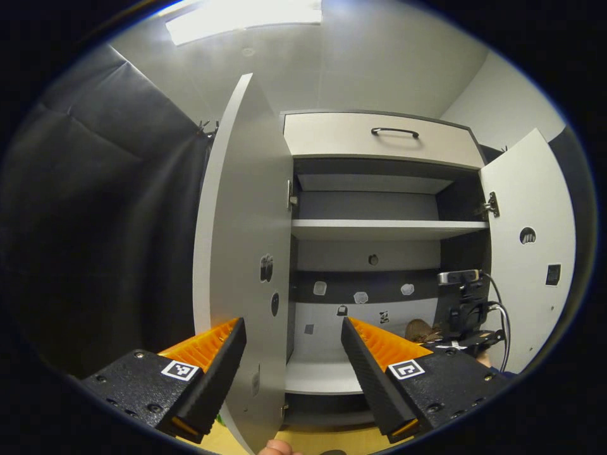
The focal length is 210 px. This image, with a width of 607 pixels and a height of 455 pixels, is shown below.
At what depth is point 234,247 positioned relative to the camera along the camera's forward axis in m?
0.173

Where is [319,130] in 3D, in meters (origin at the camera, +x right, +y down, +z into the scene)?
(0.044, -0.282, 0.464)

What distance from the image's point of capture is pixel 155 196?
58.8 centimetres

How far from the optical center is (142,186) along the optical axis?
0.529m

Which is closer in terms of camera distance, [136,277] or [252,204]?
[252,204]

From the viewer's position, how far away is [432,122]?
1.364ft

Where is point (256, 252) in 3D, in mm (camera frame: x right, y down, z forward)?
(-55, 33, 230)

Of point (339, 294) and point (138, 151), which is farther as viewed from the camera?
point (339, 294)

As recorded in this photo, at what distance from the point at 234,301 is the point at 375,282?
2.352 feet

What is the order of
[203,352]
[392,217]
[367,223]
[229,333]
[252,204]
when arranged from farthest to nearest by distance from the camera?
1. [392,217]
2. [367,223]
3. [252,204]
4. [229,333]
5. [203,352]

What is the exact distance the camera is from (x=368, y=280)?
76.7 cm

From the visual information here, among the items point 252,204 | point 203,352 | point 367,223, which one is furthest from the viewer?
point 367,223

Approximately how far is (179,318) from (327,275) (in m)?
0.654

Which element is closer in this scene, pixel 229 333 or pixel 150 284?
pixel 229 333

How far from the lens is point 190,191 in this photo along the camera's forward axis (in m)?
0.782

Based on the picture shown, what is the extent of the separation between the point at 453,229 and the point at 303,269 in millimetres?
592

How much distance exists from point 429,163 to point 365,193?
377 mm

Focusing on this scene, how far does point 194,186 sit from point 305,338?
923 millimetres

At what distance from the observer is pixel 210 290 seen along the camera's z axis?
0.126 metres

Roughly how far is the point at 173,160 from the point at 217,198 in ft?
2.472

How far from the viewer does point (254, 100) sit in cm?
19.5

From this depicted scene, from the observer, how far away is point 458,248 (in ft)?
1.830

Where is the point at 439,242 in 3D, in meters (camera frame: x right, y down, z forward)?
(0.580, 0.069, 0.717)
